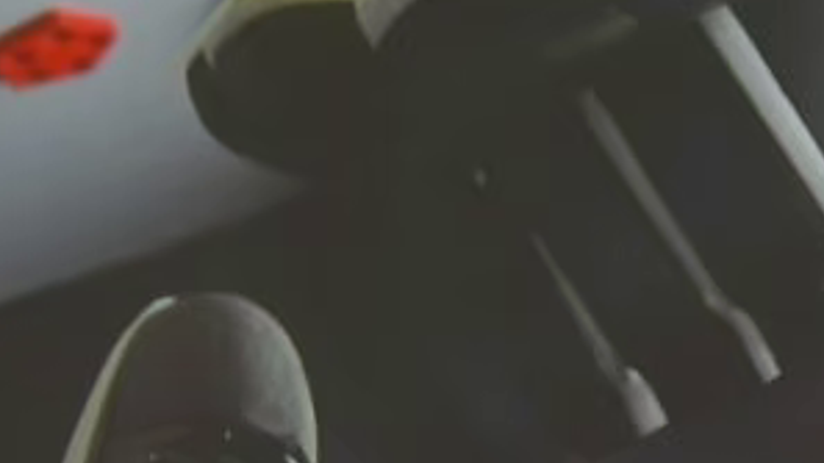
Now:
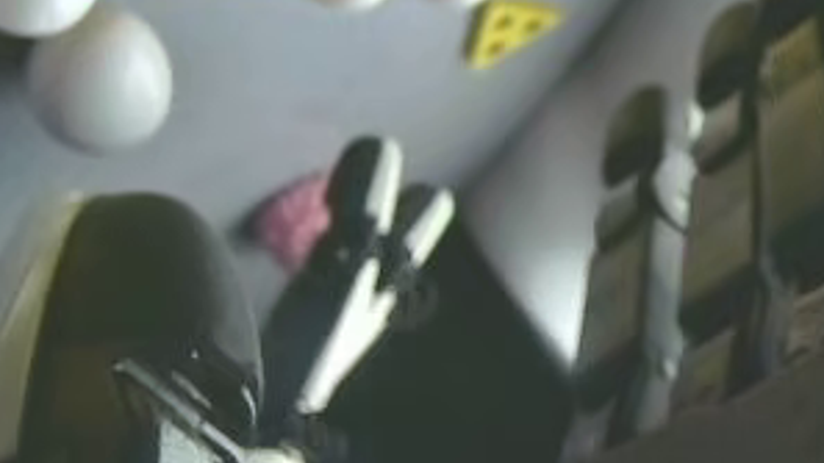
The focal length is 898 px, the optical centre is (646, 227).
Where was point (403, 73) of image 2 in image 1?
out of view
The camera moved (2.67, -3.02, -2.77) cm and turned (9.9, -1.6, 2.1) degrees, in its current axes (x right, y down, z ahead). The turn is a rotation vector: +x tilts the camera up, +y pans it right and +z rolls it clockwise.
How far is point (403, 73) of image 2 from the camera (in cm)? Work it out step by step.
Same point in image 1: out of view, so can't triangulate
Depth ~ 42.1 cm
